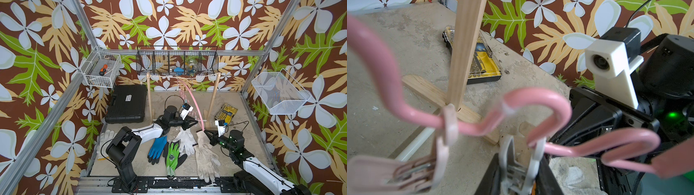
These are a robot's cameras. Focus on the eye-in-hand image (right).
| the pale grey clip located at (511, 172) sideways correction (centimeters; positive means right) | -0.5 |
